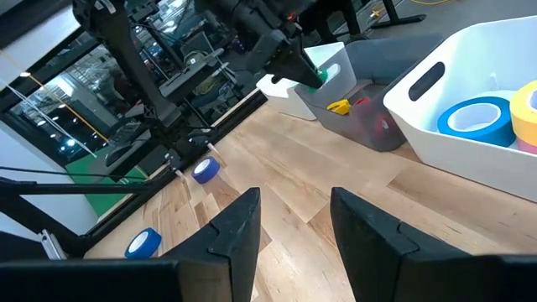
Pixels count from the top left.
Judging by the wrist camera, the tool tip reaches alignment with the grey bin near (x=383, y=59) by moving up.
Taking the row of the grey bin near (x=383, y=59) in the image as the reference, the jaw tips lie below it.
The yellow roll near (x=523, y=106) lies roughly 8.3 inches from the fingertips.
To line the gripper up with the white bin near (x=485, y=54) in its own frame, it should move 8.4 inches to the right and 2.0 inches up.
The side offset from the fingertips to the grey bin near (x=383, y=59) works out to 6.4 inches to the right.
